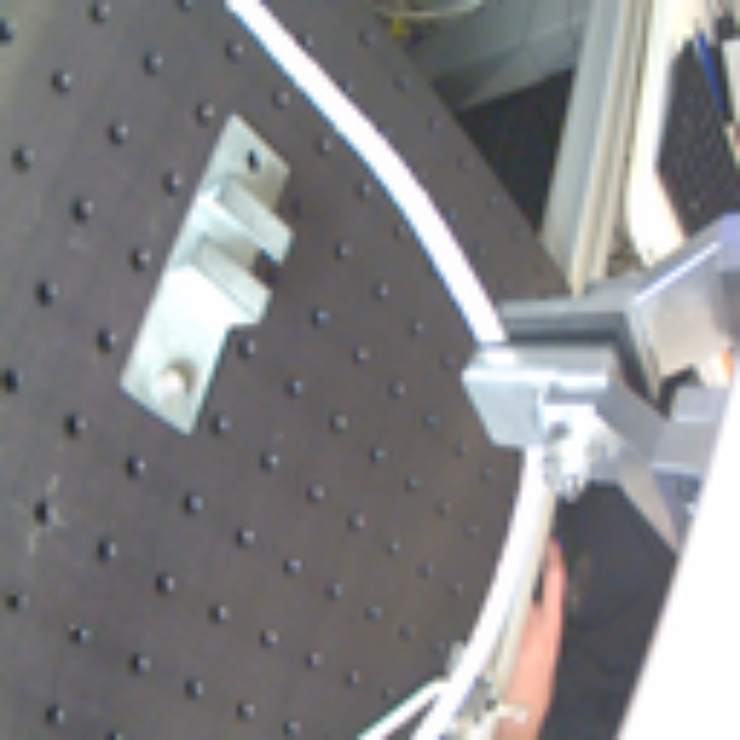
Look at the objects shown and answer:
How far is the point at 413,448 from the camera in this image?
0.288 m

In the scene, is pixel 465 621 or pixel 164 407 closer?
pixel 164 407

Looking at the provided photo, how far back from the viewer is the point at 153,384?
0.205 meters

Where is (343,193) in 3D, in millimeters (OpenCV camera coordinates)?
(-9, -57, 260)

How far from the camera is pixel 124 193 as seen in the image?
7.87 inches

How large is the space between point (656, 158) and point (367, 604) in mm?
412

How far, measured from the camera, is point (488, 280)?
32.1 centimetres

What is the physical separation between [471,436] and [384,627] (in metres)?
0.088

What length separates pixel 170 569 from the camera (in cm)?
21.2

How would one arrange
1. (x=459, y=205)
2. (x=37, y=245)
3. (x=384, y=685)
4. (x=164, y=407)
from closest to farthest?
1. (x=37, y=245)
2. (x=164, y=407)
3. (x=384, y=685)
4. (x=459, y=205)

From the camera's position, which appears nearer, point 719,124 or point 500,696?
point 500,696

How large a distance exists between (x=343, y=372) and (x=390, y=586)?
81 millimetres

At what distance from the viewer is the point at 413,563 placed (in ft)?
0.947

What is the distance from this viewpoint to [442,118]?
0.980 ft

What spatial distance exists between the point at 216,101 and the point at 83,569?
0.139m

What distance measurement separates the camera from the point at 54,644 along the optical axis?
0.184m

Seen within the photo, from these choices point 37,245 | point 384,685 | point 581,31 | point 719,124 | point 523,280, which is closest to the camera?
point 37,245

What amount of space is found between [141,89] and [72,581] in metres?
0.133

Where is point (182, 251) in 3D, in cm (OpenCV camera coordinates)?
(-6.6, -3.2, 21.2)

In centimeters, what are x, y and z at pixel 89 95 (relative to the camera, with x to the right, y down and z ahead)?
(-9.6, -7.2, 19.1)

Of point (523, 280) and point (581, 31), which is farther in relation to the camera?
point (581, 31)

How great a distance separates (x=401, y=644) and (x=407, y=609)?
13 millimetres

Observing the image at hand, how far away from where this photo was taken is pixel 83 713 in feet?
0.624
